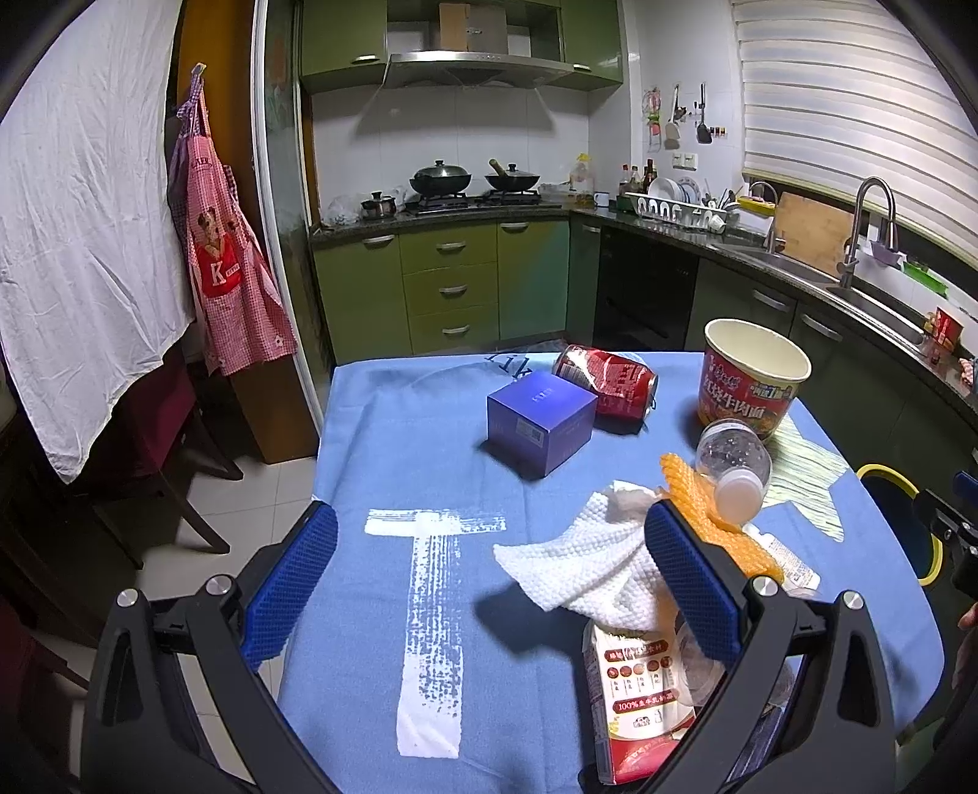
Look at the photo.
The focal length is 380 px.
(1) Going by the picture, should the red checked apron be shifted left or right to make it more off-centre?
Solution: left
(2) If this photo were rotated 360 degrees, which side would the red checked apron be on, left or right?
Solution: left
